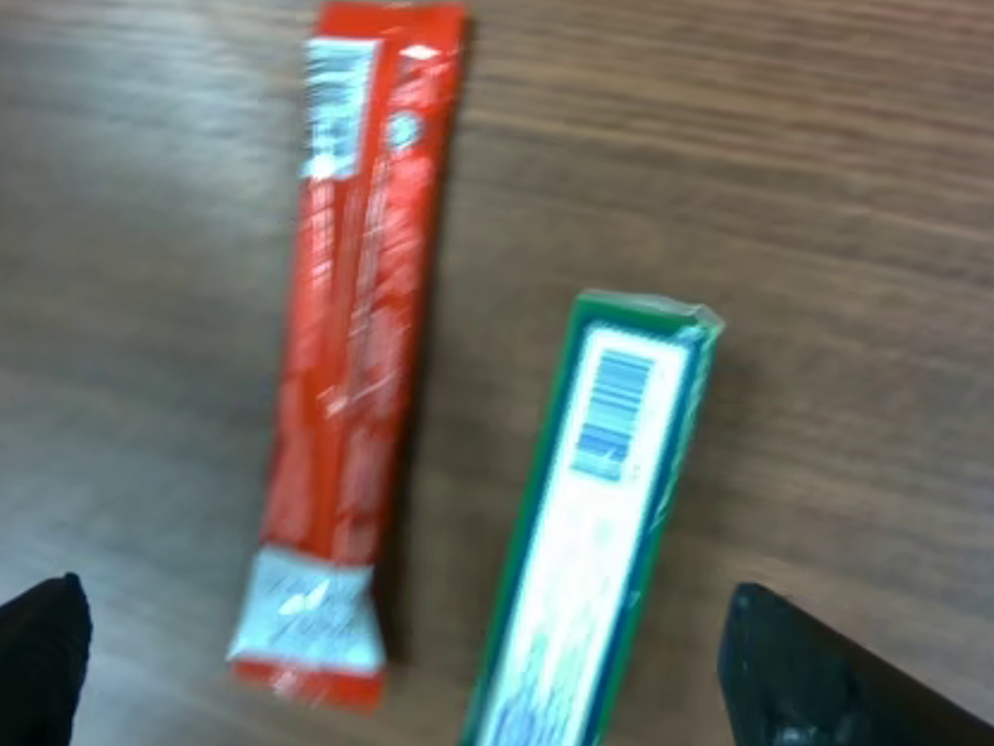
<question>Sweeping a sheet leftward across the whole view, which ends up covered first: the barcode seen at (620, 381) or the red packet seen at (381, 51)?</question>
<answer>the barcode</answer>
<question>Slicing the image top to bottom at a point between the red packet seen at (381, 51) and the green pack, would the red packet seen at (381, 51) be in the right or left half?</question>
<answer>left</answer>
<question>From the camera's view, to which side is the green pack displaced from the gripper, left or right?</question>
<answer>right</answer>
